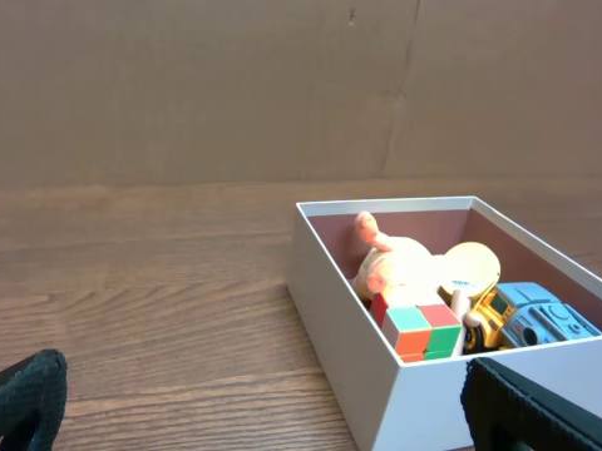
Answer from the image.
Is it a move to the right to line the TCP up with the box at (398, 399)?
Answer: yep
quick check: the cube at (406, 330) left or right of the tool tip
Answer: right
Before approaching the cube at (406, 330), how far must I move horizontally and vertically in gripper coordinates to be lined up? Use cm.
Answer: 10 centimeters right; 12 centimeters down
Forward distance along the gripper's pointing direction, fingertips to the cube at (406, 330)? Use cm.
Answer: about 16 centimeters
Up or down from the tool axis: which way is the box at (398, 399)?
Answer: down
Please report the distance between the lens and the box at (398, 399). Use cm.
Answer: about 22 centimeters
